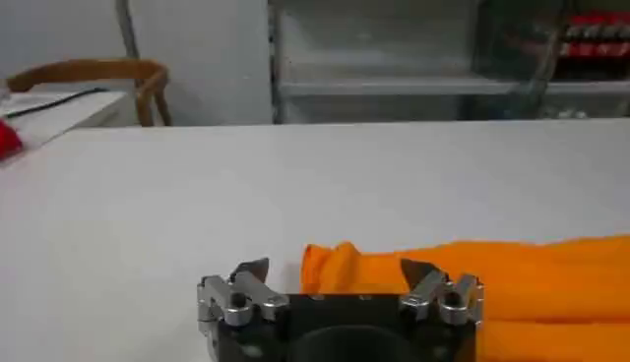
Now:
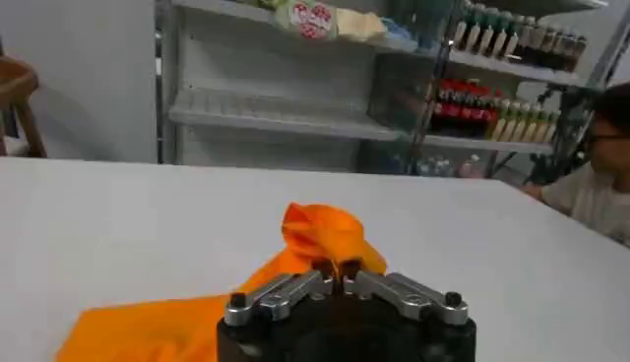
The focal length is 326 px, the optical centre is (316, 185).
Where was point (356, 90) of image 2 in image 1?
[457, 45]
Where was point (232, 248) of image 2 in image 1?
[399, 187]
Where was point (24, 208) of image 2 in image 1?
[215, 161]
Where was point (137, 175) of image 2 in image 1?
[286, 134]
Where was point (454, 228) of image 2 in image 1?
out of view
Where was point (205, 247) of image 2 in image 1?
[374, 186]
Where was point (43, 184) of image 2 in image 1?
[219, 144]
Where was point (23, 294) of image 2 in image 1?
[248, 220]
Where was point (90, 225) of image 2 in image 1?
[270, 172]
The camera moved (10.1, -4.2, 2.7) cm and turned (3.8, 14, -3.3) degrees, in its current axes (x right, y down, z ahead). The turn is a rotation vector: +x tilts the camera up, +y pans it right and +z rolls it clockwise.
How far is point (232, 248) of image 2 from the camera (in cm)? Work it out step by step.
In image 1: (399, 187)
Lens distortion: small
Corrected for the turn = (399, 187) rotated by (-3.8, -14, 3.3) degrees = (317, 211)
Parallax in x = 317 - 232 = 85 px
Pixels from centre = 317 - 316 = 1 px
Depth = (focal length * move right - pixels from centre * move ahead) / parallax = (326 * 10.1 - 1 * 2.7) / 85 = (3292.6 - 2.7) / 85 = 3289.9 / 85 = 38.7 cm
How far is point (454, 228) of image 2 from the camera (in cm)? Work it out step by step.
In image 1: out of view, so can't triangulate
Depth: about 53.6 cm
